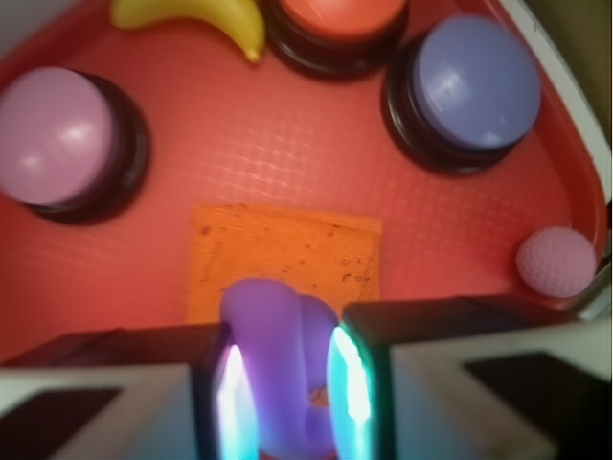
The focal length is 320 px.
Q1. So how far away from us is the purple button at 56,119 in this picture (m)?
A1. ~0.147 m

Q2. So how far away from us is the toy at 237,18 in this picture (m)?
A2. ~0.166 m

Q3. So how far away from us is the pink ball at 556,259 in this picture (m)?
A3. ~0.155 m

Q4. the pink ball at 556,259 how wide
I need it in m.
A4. ~0.040 m

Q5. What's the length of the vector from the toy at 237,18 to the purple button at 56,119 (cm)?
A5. ~10.7 cm

